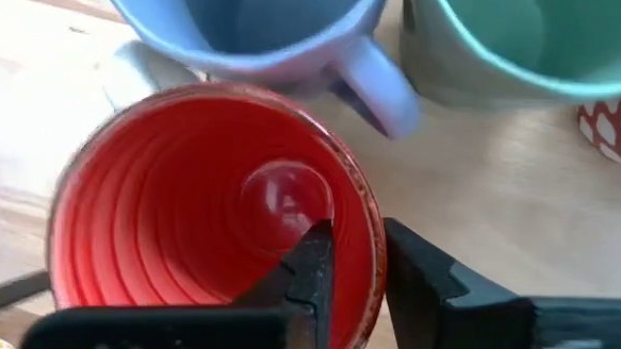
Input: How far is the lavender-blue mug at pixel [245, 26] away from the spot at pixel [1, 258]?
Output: Approximately 25.8 centimeters
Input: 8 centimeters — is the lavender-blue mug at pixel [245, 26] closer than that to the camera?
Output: No
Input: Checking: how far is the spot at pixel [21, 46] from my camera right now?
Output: Approximately 26.0 centimeters
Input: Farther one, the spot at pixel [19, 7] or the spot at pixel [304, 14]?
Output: The spot at pixel [19, 7]
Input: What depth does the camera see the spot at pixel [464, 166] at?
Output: Approximately 17.8 centimeters
